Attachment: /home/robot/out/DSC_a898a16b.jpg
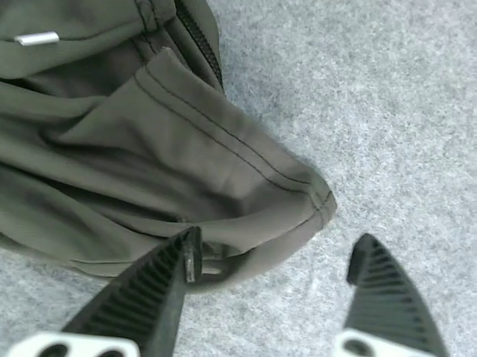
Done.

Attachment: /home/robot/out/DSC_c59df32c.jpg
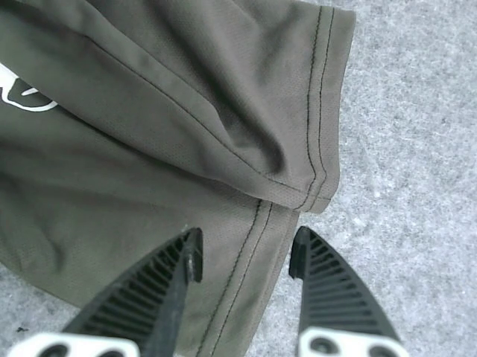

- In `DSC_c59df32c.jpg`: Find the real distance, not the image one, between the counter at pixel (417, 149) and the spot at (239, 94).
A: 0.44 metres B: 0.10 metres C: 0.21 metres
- B
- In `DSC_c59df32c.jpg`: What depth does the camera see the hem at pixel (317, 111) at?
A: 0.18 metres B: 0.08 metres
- A
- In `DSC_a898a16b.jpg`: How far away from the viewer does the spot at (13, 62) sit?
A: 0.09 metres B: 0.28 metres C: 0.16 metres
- C
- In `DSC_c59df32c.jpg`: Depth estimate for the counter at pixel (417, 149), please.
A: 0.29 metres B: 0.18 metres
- B
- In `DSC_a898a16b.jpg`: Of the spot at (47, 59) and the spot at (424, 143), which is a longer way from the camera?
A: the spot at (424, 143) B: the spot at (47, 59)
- A
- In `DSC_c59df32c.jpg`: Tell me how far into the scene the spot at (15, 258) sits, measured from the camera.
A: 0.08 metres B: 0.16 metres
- B
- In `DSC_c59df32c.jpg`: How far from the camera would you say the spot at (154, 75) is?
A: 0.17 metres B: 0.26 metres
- A
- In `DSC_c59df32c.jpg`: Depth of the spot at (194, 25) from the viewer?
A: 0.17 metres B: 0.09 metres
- A
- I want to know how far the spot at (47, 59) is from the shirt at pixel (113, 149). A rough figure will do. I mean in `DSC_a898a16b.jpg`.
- 0.05 metres
